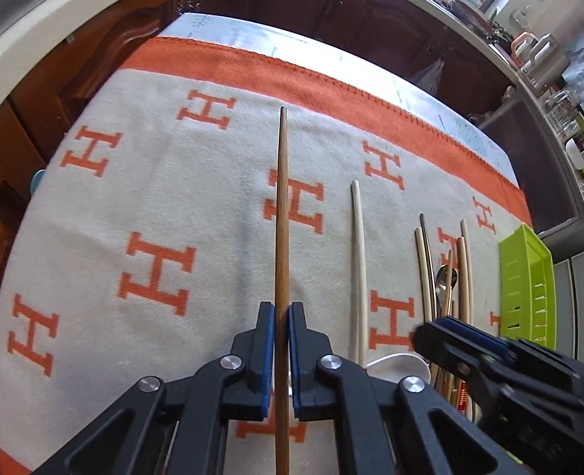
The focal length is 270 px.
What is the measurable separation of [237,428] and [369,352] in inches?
4.15

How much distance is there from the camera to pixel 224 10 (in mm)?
596

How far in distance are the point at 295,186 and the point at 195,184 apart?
7.6 centimetres

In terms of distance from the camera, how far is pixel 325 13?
642mm

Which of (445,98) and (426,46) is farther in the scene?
(445,98)

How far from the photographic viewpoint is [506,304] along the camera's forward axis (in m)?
0.235

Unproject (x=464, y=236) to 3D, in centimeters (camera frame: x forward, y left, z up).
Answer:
(25.2, -19.1, 0.1)

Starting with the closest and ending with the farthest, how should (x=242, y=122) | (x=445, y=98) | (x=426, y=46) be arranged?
(x=242, y=122) < (x=426, y=46) < (x=445, y=98)

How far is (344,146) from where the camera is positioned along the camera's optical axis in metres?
0.239

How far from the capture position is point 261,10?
0.646 m

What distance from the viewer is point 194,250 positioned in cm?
16.5

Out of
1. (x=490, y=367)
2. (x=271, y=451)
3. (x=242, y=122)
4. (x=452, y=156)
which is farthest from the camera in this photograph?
(x=452, y=156)

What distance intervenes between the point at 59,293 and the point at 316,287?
17.9 centimetres

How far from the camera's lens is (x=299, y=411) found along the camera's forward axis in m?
0.066

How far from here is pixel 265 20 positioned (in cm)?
68.2

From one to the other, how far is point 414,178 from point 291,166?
138 mm

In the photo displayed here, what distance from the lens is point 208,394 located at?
63 millimetres

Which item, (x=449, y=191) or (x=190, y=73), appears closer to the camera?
(x=190, y=73)

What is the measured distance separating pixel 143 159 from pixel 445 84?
42.87 inches

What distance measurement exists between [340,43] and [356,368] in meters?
0.988

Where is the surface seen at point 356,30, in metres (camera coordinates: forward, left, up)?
(0.684, -0.223, 0.694)

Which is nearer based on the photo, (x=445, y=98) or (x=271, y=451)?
(x=271, y=451)

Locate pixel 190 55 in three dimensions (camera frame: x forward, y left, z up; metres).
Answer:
(0.228, 0.109, 0.199)
